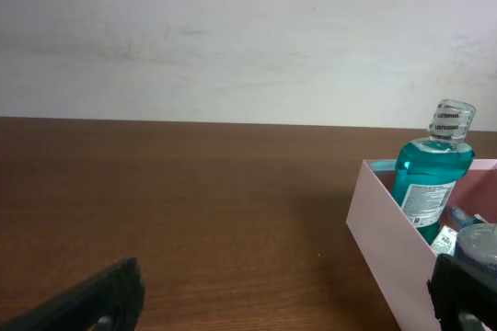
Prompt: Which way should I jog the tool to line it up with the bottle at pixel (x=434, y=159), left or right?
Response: right

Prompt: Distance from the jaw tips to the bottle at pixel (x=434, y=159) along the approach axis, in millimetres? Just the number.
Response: 182

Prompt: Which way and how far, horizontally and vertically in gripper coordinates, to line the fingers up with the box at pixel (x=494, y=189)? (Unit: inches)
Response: right by 10.4 / down by 4.8

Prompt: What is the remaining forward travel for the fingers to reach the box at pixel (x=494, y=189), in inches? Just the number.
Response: 10.2

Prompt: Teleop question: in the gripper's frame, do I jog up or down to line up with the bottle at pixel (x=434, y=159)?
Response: down

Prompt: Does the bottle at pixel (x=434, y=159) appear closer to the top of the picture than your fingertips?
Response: yes

